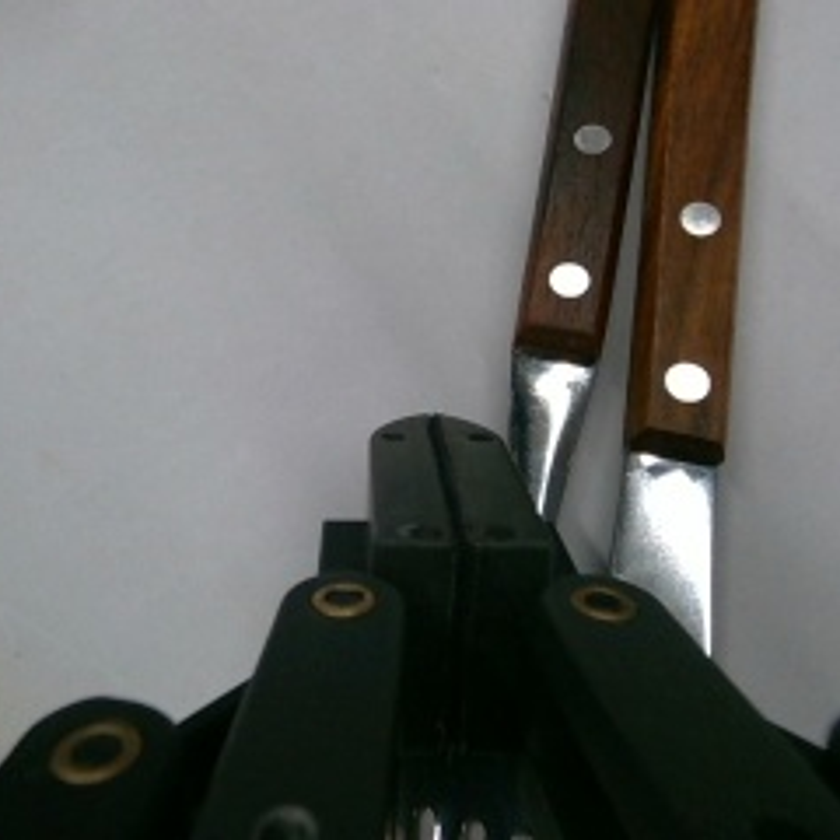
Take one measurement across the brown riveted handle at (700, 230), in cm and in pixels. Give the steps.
Physical size ~ 1.3 cm
Edge pixels: (644, 226), (738, 233)
Size in pixels = sqrt((738 - 644)**2 + (233 - 226)**2) = 94 px
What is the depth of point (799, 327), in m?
0.115
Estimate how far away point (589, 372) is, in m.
0.113
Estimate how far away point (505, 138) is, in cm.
13.5
